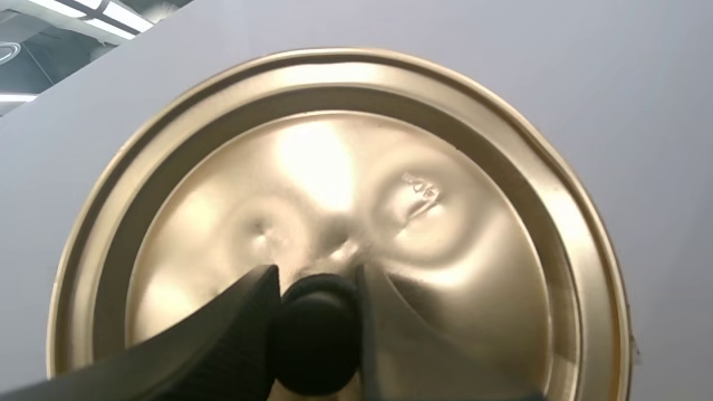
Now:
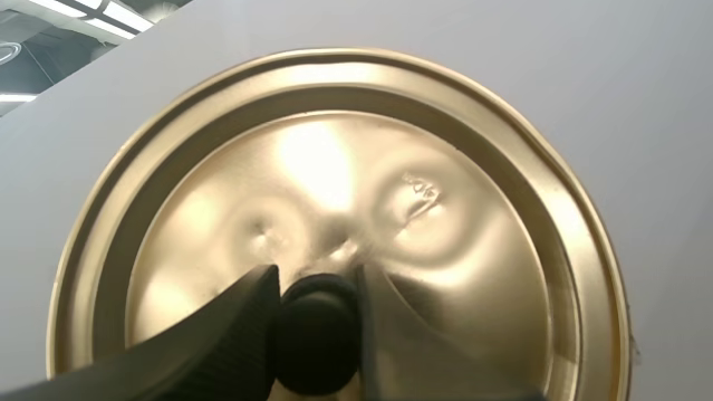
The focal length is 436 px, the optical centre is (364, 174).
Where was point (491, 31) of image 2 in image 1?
[492, 31]
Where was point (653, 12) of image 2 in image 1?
[654, 12]
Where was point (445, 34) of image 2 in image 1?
[446, 33]
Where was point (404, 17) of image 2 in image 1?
[405, 17]
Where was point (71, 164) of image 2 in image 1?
[71, 165]
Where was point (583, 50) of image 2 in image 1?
[584, 50]
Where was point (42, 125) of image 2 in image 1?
[42, 126]
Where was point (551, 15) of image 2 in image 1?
[552, 14]
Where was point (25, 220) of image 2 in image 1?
[24, 221]
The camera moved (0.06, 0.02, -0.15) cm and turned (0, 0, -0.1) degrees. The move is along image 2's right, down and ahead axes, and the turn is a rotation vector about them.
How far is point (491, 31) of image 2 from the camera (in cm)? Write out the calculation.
In image 1: (492, 31)
Lens distortion: small
With the camera's turn undone = (492, 31) rotated by (0, 0, 0.1) degrees = (492, 31)
Parallax in x = 492 - 491 = 1 px, too small to triangulate
Depth by eye ≈ 38.6 cm
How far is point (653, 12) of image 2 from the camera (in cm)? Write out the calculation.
In image 1: (654, 12)
Lens distortion: small
With the camera's turn undone = (654, 12) rotated by (0, 0, 0.1) degrees = (654, 13)
Parallax in x = 654 - 653 = 1 px, too small to triangulate
Depth by eye ≈ 40.8 cm
